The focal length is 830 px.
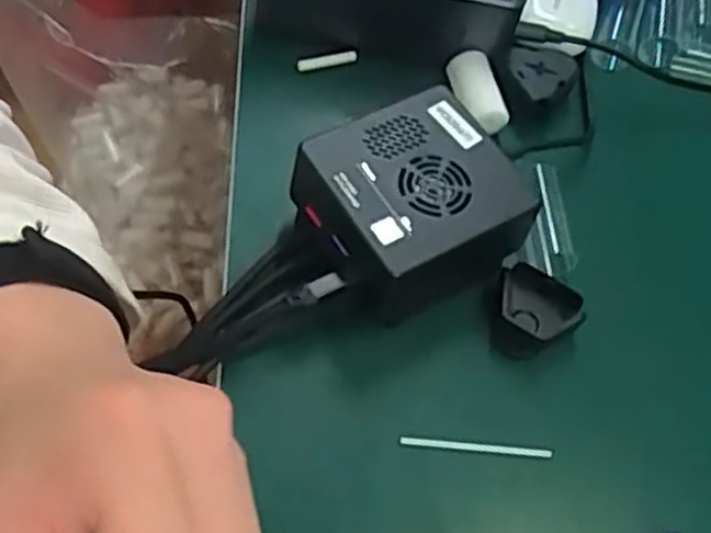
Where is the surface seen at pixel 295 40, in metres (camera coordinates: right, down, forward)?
(-0.031, -0.118, 0.430)

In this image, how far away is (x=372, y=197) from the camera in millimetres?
326

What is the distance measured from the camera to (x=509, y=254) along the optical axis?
1.204 feet

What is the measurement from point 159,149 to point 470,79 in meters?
0.709

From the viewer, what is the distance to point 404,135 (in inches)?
13.65

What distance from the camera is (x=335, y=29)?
0.422m

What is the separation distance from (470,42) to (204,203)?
0.686m

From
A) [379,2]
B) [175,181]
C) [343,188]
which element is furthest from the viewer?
[175,181]

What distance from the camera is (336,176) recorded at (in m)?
0.330

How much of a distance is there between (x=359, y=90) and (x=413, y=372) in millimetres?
162

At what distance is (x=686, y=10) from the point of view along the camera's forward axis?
51.4 centimetres

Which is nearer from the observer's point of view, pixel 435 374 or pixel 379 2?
pixel 435 374

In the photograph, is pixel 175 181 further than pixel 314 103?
Yes

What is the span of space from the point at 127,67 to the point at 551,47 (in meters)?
0.462

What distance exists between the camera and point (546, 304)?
0.360 metres

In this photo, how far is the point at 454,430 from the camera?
33.3 cm

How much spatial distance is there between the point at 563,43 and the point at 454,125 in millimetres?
115

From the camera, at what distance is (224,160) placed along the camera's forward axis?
1042mm

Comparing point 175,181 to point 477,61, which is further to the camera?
point 175,181

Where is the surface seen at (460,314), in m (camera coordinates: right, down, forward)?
(0.045, 0.021, 0.359)

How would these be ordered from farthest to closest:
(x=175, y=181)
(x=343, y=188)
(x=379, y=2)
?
(x=175, y=181) → (x=379, y=2) → (x=343, y=188)

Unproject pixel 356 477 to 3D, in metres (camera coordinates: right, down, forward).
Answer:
(0.000, 0.081, 0.319)

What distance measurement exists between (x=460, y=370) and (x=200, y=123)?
76.6 centimetres
